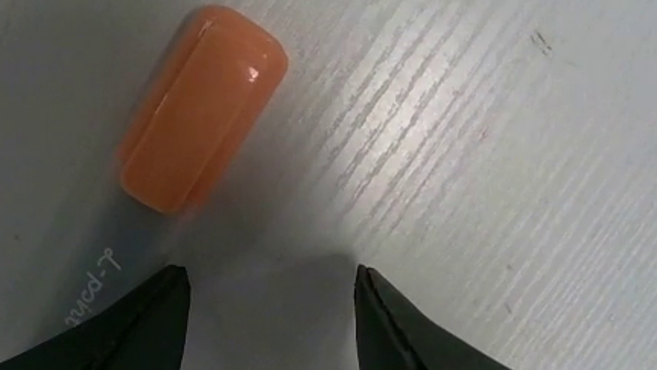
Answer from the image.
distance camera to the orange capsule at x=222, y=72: 12.7 centimetres.
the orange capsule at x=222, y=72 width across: 2.2 centimetres.
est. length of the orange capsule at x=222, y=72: 4.6 centimetres.
